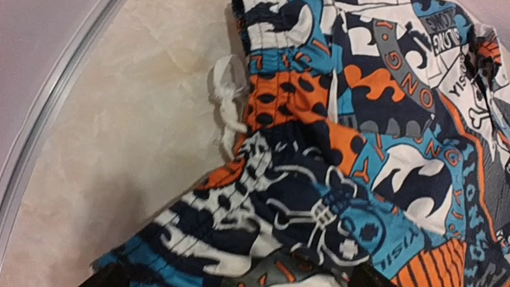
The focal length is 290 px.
<question>right or left: where does the cloth @ (373, 151) have to go to get to the white drawstring @ (228, 74)?</question>
<answer>left</answer>
<question>Assuming the cloth @ (373, 151) stays put, should the white drawstring @ (228, 74) be carried down or up in the picture to reach it?</question>
<answer>down</answer>
<question>After the gripper moves 6 centimetres in its pointing direction, are the fingertips beyond the point level with the white drawstring @ (228, 74)? Return a boolean.</question>
<answer>False</answer>
